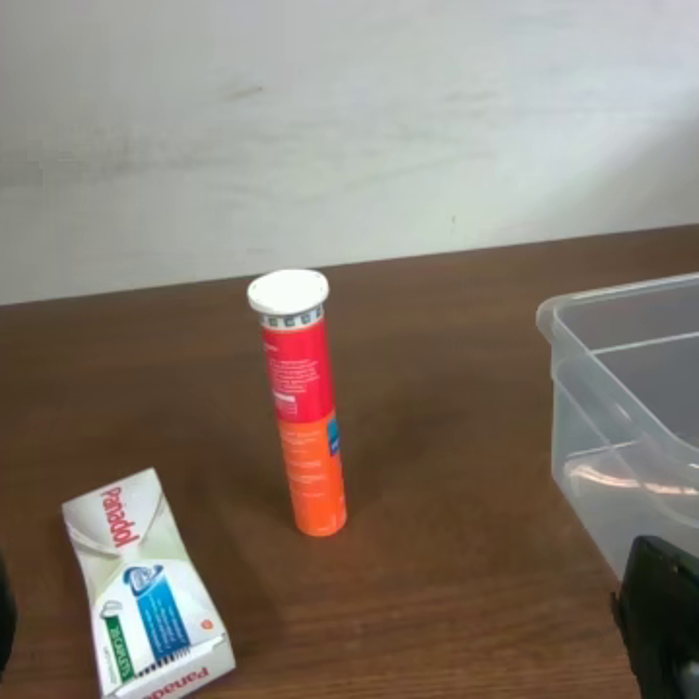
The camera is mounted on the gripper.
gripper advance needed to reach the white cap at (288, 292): 18 centimetres
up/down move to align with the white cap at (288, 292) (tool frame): 2 centimetres down
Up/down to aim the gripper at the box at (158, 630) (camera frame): down
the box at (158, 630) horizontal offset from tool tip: 6 centimetres left
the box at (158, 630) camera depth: 25 centimetres
